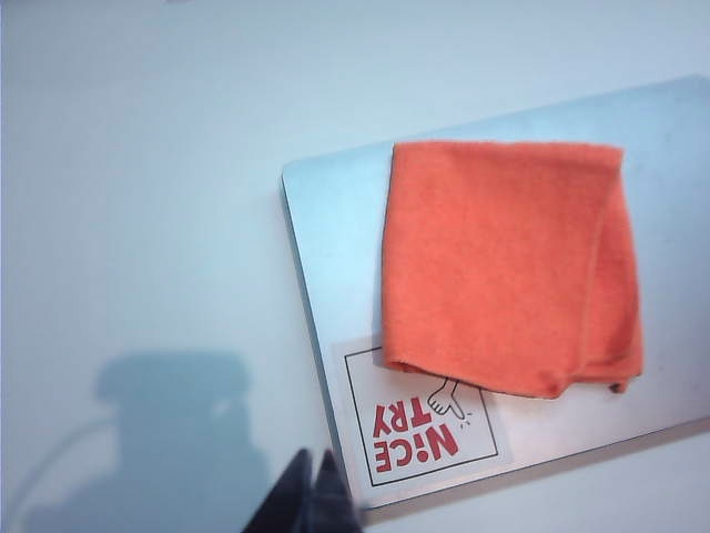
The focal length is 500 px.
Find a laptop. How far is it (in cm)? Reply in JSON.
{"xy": [334, 212], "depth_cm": 33.8}
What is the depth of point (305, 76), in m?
0.398
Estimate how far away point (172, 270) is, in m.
0.349
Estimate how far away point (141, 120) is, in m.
0.384
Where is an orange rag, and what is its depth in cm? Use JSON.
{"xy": [510, 268], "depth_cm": 31.0}
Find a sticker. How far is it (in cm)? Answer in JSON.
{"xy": [416, 420], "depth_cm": 30.0}
